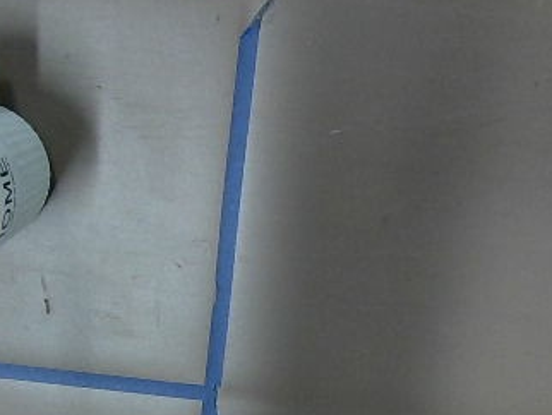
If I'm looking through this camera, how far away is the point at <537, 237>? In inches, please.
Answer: 17.6 inches
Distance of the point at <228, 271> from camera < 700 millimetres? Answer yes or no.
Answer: yes
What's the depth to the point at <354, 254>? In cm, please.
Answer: 45.3 centimetres
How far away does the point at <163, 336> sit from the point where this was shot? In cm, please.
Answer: 46.7 centimetres
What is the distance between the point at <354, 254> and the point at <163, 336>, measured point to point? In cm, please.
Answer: 12.1 centimetres
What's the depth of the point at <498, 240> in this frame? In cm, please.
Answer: 44.9 centimetres
